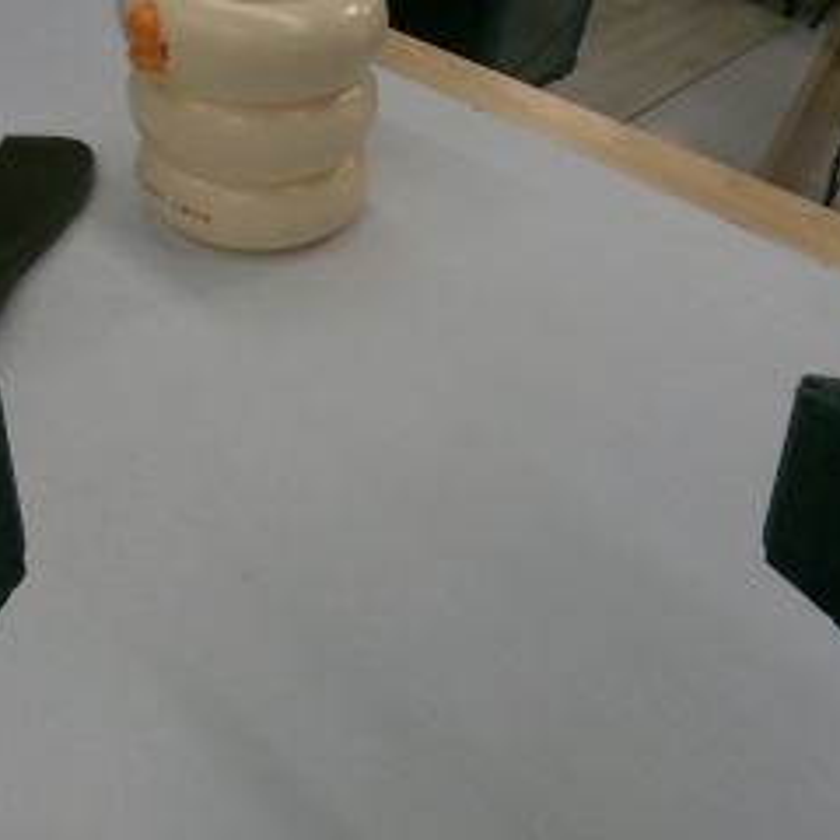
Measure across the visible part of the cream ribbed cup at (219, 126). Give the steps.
Real size ≈ 9.0 cm
Edges: (138, 126), (369, 126)
Size in pixels = 369 - 138 = 231 px
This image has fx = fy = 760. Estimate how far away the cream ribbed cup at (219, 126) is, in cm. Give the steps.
Depth = focal length · real size / size in pixels = 760 · 9.0 / 231 = 29.6 cm
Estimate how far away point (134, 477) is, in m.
0.24
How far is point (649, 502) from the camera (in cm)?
25.2
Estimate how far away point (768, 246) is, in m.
0.37
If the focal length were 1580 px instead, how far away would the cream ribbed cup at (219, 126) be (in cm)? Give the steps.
Depth = focal length · real size / size in pixels = 1580 · 9.0 / 231 = 61.6 cm
